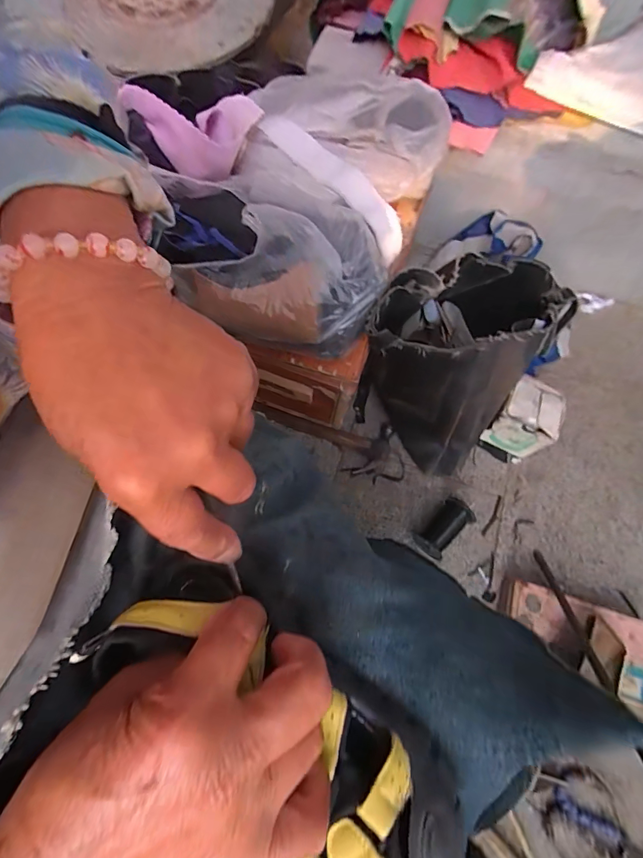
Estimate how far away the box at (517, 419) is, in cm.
69.9
